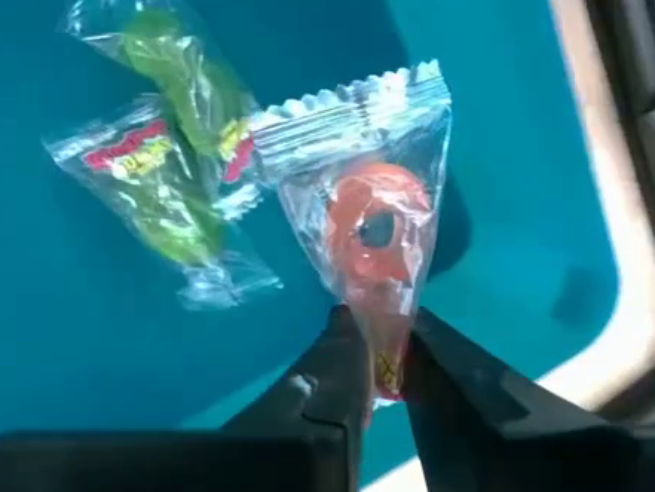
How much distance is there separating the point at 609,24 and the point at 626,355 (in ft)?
0.517

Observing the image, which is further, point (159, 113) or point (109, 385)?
point (109, 385)

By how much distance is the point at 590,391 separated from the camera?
0.777 feet

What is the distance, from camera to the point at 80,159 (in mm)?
146

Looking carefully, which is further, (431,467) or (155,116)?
(155,116)

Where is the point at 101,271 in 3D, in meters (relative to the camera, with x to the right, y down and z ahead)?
(-0.076, 0.009, 0.166)

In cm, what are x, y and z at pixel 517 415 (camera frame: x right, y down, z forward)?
(2.5, 2.2, 6.1)

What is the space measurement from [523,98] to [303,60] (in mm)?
72

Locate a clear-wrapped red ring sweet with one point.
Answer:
(377,225)

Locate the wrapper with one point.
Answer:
(364, 104)

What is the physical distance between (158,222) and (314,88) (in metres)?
0.068

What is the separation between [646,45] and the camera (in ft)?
0.579

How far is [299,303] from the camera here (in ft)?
0.612

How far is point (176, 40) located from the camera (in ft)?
0.463

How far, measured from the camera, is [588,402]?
239mm

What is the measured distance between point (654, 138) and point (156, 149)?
184 mm

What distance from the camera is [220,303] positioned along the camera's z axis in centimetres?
17.5

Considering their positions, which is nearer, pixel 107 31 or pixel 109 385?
pixel 107 31

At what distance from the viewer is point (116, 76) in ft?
0.494
